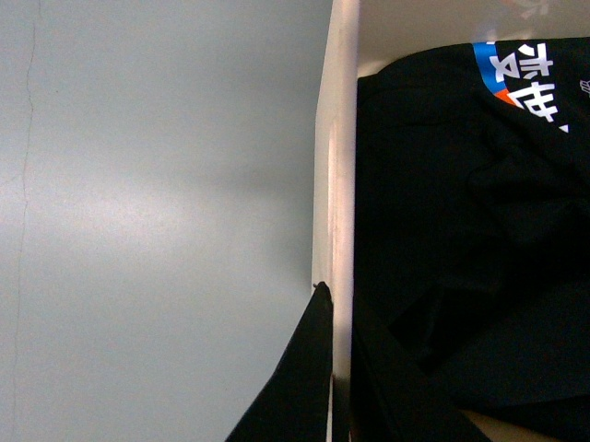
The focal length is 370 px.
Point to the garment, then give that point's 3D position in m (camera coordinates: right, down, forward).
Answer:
[461,230], at (0.108, 0.002, 0.235)

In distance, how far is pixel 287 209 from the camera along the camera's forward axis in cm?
28.8

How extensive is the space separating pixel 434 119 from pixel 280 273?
0.158m

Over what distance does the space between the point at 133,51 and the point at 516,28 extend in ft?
0.844

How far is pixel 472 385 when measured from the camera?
0.669ft

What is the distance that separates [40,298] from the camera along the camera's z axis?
0.296 metres

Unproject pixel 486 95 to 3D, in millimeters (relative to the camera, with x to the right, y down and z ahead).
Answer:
(115, -79, 218)

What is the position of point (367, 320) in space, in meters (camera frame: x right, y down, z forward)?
(0.016, 0.020, 0.080)

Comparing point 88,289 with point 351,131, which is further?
point 88,289

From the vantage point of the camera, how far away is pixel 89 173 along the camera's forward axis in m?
0.285

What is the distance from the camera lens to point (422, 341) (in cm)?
21.9

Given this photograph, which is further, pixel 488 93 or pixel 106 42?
pixel 106 42

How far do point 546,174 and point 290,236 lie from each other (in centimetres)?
17.6

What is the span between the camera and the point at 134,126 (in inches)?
11.08

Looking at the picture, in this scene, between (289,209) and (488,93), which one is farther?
(289,209)

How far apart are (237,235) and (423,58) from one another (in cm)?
18.1

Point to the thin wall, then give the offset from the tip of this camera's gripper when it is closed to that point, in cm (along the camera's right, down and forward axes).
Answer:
(336, 138), offset (-0.2, -3.6, -2.7)

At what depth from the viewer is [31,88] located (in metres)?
0.277

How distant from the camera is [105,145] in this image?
0.928ft
